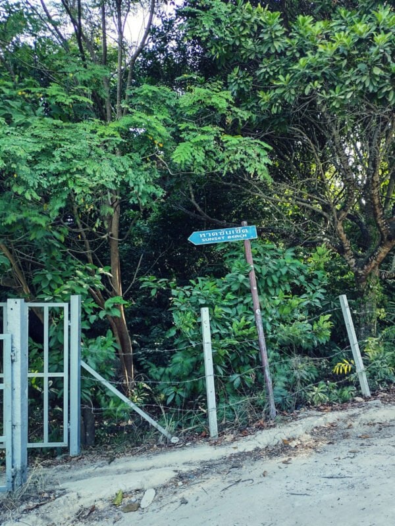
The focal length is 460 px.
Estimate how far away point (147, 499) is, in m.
4.09
